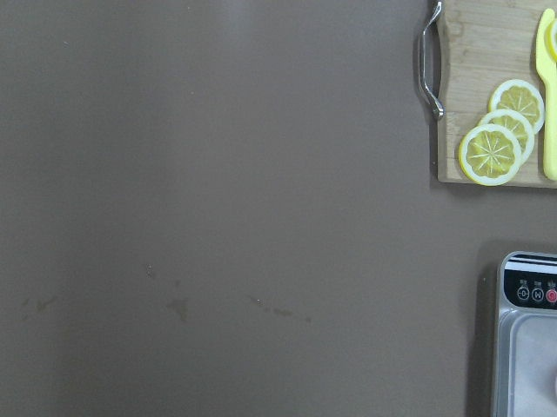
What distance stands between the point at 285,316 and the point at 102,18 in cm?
31.5

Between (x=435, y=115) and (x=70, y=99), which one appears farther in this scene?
(x=435, y=115)

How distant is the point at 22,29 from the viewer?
0.35 metres

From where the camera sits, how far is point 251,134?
37.2cm

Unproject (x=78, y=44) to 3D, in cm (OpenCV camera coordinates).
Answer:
(-17.8, -14.8, 35.8)

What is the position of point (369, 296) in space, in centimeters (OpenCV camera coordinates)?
(8.3, 7.9, 37.3)

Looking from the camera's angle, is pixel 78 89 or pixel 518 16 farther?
pixel 518 16

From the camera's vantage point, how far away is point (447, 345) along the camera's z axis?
379 millimetres

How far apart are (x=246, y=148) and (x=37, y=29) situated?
21.0 centimetres

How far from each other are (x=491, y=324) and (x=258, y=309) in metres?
0.22

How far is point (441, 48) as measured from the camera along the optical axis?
0.39 metres

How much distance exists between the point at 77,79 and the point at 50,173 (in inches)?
3.38

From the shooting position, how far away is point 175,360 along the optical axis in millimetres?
346

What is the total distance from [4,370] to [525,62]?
1.788ft

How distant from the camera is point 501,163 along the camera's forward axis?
14.75 inches

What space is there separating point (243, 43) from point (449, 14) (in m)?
0.20

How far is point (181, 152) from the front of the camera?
0.36 meters

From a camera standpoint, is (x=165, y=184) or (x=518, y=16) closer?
(x=165, y=184)

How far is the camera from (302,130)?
14.90 inches

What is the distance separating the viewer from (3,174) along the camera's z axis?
341 mm

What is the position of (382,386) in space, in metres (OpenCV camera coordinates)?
(0.094, 0.160, 0.368)
